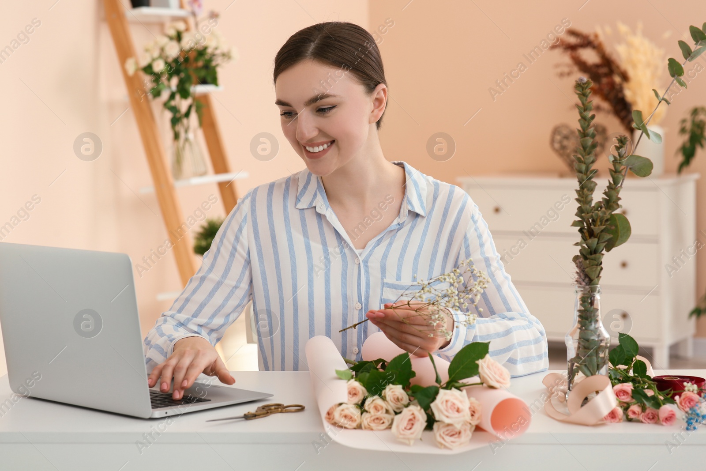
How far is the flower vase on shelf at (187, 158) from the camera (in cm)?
364.6
